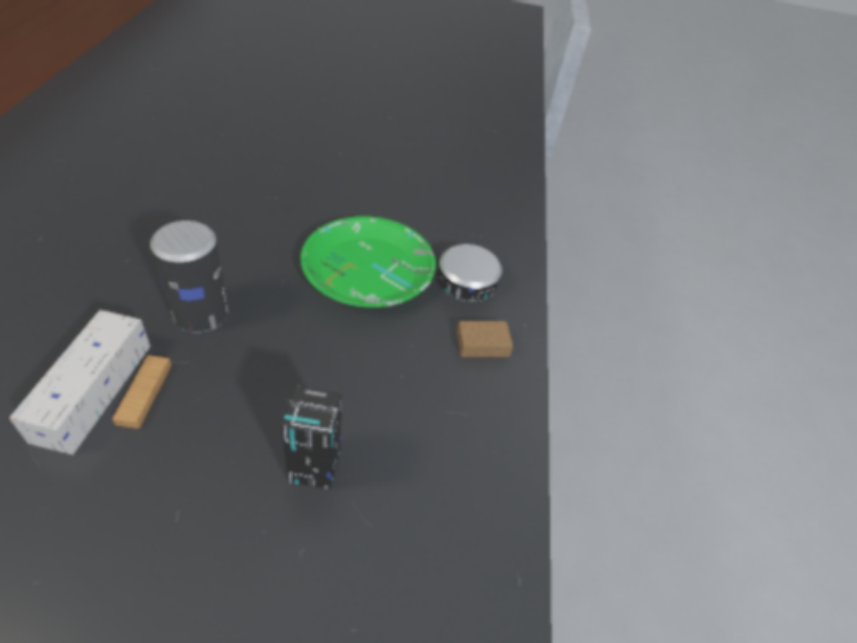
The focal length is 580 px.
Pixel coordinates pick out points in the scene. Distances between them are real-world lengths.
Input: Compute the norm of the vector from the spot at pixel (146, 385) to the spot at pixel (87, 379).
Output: 0.058 m
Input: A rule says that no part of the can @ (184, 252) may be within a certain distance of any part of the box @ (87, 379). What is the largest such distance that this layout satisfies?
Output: 0.039 m
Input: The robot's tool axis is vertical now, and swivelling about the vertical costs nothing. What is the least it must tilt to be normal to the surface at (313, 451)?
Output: 90°
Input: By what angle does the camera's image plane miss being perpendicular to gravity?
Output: 43°
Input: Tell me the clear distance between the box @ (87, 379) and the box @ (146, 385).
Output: 0.012 m
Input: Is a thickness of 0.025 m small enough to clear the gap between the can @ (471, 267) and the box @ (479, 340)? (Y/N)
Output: Y
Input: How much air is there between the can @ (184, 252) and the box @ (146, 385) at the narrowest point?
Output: 0.049 m
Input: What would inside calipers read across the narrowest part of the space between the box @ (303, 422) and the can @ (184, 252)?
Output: 0.193 m
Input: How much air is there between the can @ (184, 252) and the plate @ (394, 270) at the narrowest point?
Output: 0.101 m
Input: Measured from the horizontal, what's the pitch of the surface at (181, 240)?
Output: 0°
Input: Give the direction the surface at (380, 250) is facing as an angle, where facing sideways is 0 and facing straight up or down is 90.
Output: 89°
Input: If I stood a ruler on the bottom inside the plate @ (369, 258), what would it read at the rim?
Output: 0.019 m
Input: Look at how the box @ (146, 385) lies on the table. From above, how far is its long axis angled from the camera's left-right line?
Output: 85°
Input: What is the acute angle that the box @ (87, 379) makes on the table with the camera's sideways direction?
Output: 79°
